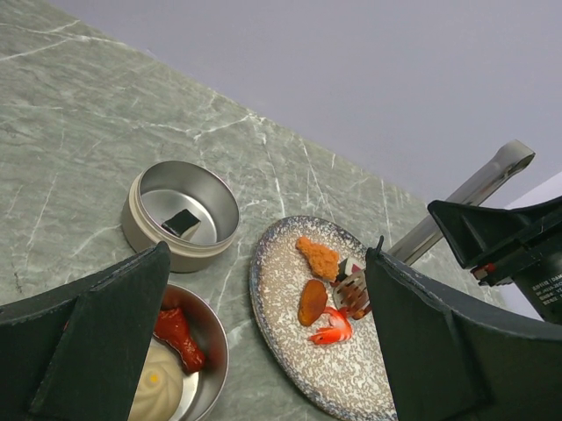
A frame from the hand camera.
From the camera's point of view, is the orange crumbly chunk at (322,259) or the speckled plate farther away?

the orange crumbly chunk

